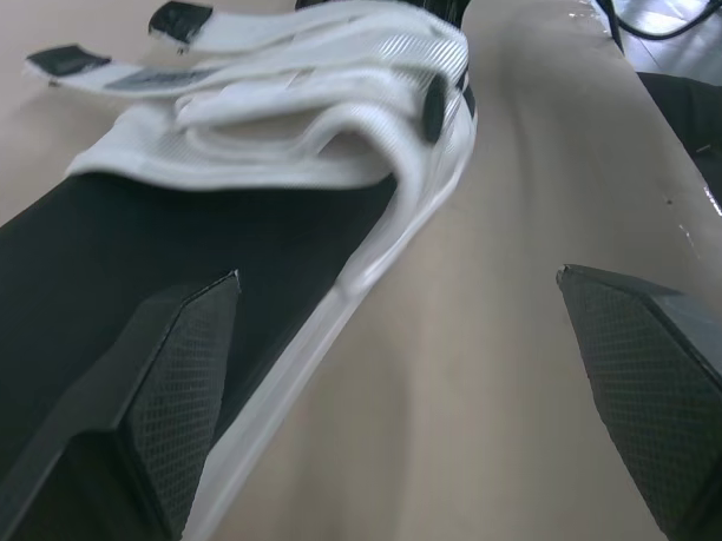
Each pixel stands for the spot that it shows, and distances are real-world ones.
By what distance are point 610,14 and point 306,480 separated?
36.8 centimetres

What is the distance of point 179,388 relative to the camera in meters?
0.069

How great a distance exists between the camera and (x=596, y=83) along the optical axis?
26.6 centimetres

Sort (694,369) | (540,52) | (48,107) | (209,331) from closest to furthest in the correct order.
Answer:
(694,369)
(209,331)
(48,107)
(540,52)

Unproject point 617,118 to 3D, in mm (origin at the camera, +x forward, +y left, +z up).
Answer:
(241, -135, 80)

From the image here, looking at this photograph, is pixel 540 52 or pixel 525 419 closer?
pixel 525 419

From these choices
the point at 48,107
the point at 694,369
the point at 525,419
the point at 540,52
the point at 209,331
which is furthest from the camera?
the point at 540,52

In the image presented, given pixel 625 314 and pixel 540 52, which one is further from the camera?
pixel 540 52

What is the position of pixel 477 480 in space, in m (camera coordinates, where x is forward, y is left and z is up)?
(0.114, -0.029, -0.052)

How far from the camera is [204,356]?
79mm

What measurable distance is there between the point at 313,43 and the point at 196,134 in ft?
0.159

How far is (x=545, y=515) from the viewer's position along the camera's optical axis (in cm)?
10.8

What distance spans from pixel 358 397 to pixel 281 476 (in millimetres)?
28

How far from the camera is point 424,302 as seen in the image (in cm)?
14.6

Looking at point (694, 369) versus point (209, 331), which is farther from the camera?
point (209, 331)

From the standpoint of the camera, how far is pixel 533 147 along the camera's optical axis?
0.696 ft

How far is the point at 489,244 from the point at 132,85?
0.475ft

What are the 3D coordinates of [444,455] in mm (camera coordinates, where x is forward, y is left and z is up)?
(117, -21, -47)

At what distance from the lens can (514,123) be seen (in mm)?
224

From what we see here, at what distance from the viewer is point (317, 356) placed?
0.423 ft

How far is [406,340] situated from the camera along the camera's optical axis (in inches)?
5.41

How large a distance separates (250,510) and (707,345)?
0.093 metres

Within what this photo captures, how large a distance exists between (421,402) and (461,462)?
18 mm
